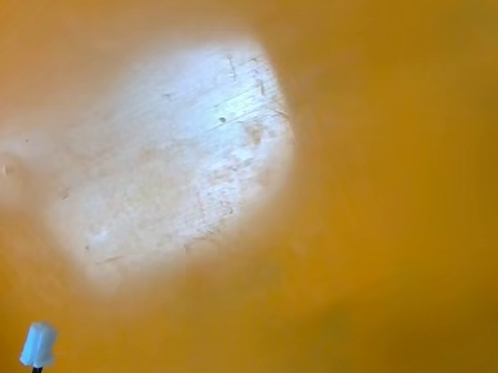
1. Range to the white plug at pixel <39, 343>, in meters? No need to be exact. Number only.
0.17
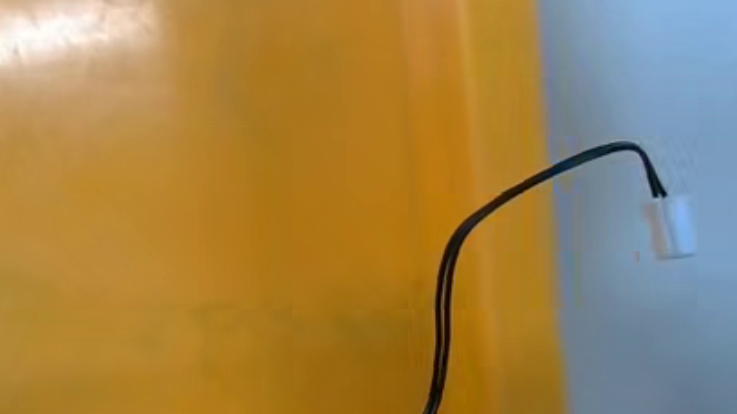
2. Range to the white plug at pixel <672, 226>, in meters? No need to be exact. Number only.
0.22
